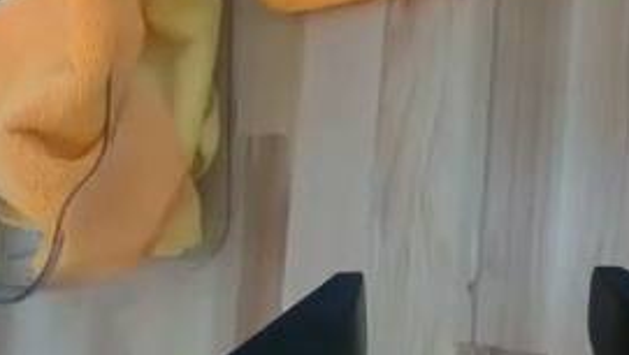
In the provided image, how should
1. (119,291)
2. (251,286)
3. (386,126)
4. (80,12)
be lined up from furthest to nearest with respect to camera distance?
(119,291) > (251,286) > (386,126) > (80,12)

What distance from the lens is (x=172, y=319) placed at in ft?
1.319

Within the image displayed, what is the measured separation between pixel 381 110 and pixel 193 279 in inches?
5.32

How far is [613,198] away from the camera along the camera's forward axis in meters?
0.279

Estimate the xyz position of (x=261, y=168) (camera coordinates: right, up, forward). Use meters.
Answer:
(-0.025, 0.005, 0.377)

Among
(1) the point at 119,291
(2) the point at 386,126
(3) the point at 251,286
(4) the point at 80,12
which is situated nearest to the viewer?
(4) the point at 80,12

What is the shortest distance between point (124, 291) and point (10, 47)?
139mm

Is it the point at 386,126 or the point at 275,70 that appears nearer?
the point at 386,126

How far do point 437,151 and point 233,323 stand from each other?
0.137m

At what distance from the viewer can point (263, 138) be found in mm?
379

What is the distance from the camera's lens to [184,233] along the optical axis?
0.375 m

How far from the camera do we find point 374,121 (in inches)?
13.49

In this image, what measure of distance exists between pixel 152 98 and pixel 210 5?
5.9 cm

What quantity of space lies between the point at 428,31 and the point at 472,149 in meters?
0.058

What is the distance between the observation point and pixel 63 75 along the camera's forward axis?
0.309 meters

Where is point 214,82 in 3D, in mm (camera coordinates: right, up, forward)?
(-50, 49, 396)

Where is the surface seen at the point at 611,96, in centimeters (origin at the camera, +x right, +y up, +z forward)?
(11.6, 3.2, 28.3)

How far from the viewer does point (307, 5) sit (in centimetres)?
35.4

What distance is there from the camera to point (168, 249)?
0.371 m

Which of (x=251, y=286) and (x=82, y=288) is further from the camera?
(x=82, y=288)

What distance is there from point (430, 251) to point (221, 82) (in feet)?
0.481

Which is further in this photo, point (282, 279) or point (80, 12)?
point (282, 279)

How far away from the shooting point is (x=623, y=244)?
0.905 ft
